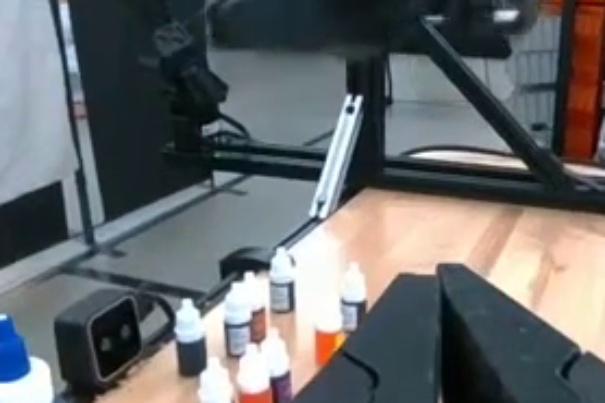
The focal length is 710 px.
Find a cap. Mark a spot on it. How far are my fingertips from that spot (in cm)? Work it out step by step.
Where the fingertips would meet: at (434, 288), depth ≈ 10.9 cm
Cap: at (7, 343), depth ≈ 27.6 cm
Forward = object depth − fingertip depth = 27.6 − 10.9 = 16.7 cm
Right of the fingertips ≈ -15.1 cm
Down from the fingertips ≈ 5.0 cm
Total distance = √(forward² + right² + down²) = √(16.7² + (-15.1)² + 5.0²) = 23.1 cm
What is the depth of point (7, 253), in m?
2.41
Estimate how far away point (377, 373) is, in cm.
7.0
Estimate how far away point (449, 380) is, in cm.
8.9
